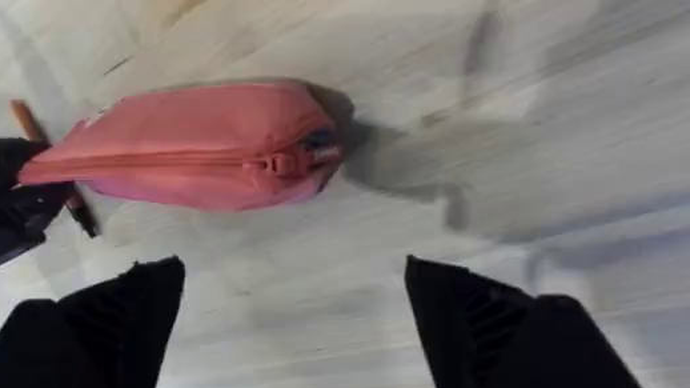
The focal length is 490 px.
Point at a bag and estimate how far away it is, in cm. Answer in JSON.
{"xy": [221, 147], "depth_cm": 27.3}
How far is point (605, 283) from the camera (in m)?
0.29
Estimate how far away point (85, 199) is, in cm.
46.3
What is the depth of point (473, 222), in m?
0.31
